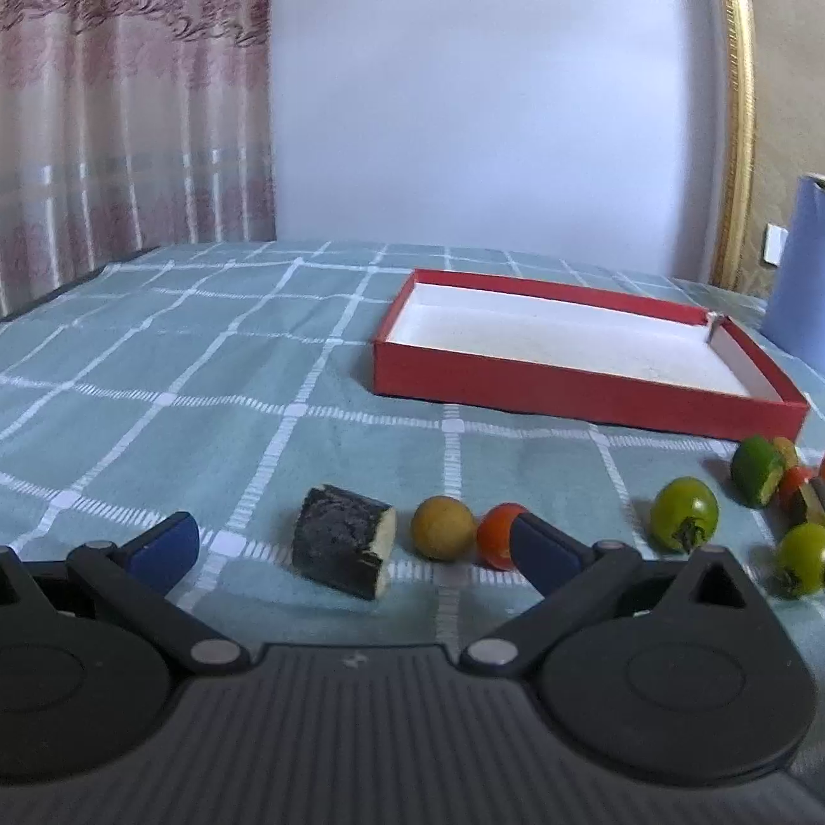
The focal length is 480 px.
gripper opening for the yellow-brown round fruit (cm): 2.5
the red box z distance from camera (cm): 35.5
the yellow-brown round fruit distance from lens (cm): 16.9
